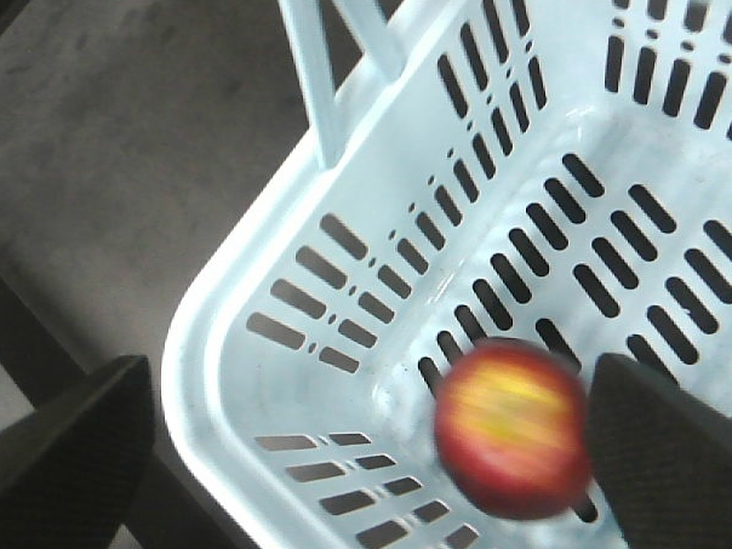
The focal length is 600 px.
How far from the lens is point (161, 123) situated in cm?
46.8

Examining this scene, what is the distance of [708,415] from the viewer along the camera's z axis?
0.094 meters

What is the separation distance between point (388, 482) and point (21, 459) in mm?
221

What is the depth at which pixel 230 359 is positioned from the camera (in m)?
0.233

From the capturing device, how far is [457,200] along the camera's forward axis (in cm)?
31.0

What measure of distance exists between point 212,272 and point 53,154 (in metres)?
0.344

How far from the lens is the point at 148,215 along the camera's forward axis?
44.0 cm

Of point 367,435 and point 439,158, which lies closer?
point 439,158

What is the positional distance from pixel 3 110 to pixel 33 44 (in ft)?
0.240

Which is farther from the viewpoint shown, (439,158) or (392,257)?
(392,257)

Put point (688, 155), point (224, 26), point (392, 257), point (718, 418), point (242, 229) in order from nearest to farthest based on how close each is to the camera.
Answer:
1. point (718, 418)
2. point (242, 229)
3. point (392, 257)
4. point (688, 155)
5. point (224, 26)

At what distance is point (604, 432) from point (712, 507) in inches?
1.23

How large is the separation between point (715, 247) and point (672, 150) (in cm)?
5.8

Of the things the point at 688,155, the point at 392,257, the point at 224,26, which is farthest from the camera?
the point at 224,26

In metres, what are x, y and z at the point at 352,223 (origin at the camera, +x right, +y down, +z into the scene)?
(-0.006, -0.021, 0.254)

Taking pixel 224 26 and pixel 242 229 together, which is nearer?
pixel 242 229

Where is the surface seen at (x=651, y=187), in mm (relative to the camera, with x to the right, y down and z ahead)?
(157, -48, 331)

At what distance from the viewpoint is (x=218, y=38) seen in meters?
0.486

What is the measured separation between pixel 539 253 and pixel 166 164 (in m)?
0.282

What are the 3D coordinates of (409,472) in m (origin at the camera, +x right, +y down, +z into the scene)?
(0.021, 0.097, 0.300)

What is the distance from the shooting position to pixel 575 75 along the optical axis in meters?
0.305

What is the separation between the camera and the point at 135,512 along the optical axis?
346mm

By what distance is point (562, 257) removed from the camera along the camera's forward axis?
1.081ft
